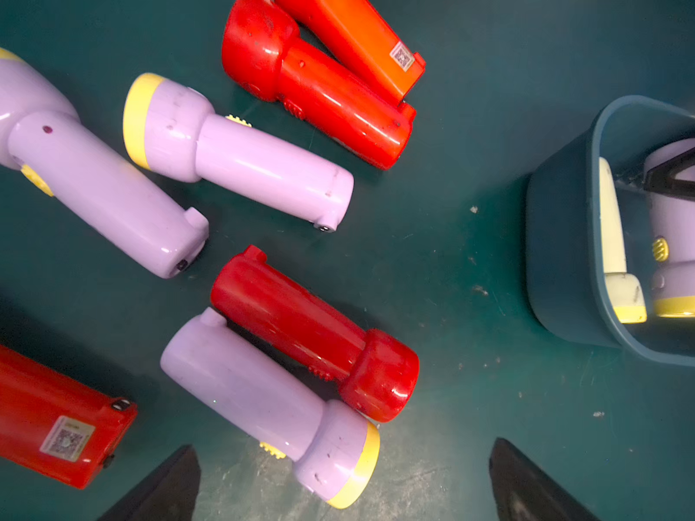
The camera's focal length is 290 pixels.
[request] How far to the side of the end effector does the lilac flashlight at column 263, row 402 lie?
[reply] left 4.0 cm
[request] How far back from the lens is the lilac flashlight at column 263, row 402?
[reply] 14.9 cm
